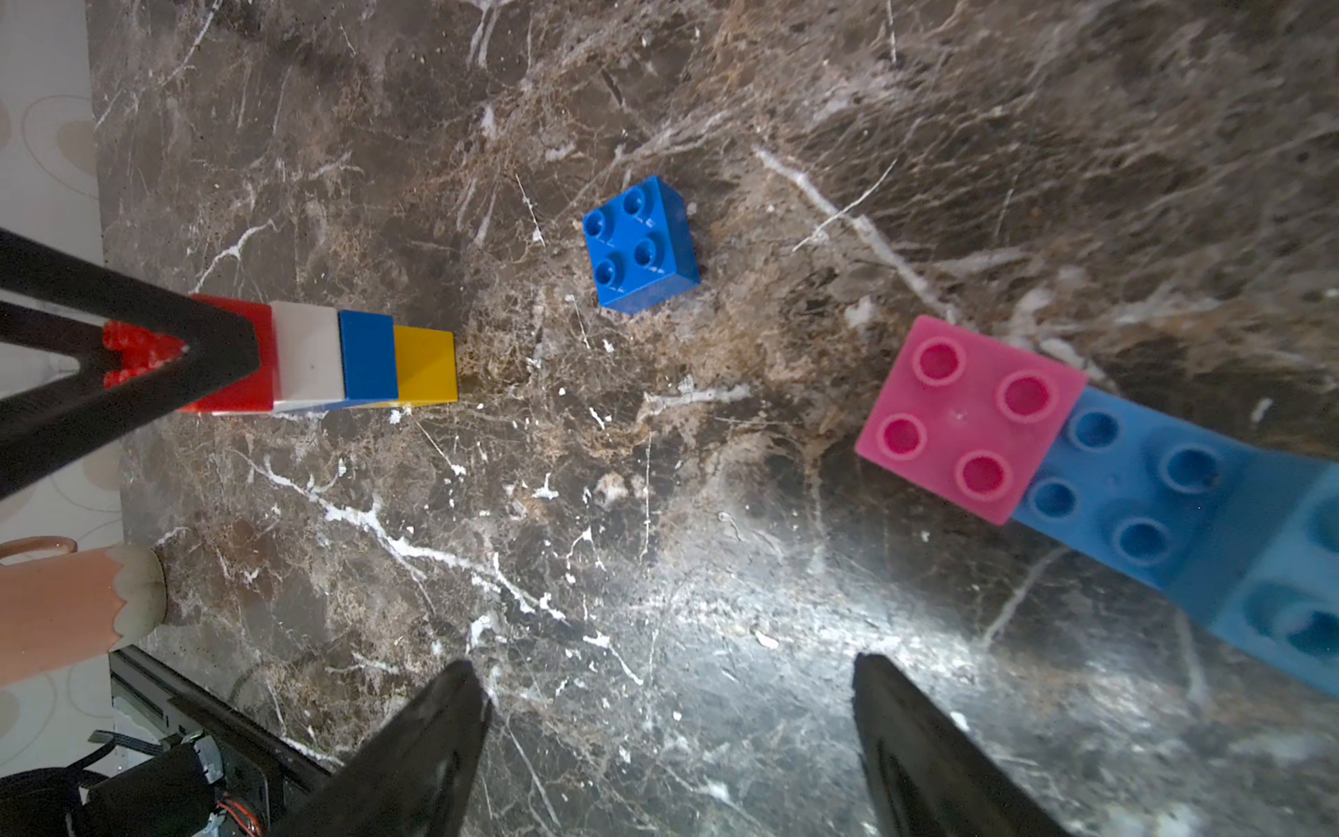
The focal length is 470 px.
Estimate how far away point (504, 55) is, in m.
0.208
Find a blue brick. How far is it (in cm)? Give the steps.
Position in the image: (365, 329)
Endpoints: (360, 312), (360, 404)
Span in the image = 404 - 312 = 92 px
Actual span ≈ 3.3 cm
Distance from the camera = focal length · actual span / span in the image = 470 · 3.3 / 92 = 16.9 cm
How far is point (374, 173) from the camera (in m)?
0.258
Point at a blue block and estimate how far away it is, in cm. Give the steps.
Position in the image: (639, 239)
Endpoints: (590, 256), (690, 235)
Span in the image = √((690 - 590)² + (256 - 235)²) = 102 px
Actual span ≈ 3.5 cm
Distance from the camera = focal length · actual span / span in the image = 470 · 3.5 / 102 = 16.1 cm
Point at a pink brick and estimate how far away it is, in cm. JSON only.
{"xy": [973, 405], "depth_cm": 9.6}
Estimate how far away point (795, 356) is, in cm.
15.2
